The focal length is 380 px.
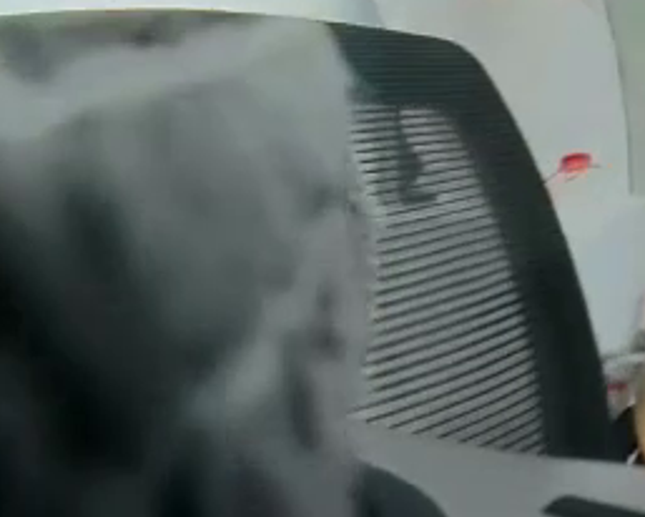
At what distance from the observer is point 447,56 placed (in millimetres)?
204

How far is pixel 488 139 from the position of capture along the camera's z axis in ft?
0.655

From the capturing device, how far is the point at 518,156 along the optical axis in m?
0.202

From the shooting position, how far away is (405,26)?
450 millimetres

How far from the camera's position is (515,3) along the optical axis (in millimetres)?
365

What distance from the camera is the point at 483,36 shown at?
0.385m

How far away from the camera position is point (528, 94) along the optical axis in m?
0.397

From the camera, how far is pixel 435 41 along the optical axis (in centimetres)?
20.3

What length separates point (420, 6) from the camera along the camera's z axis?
416 mm
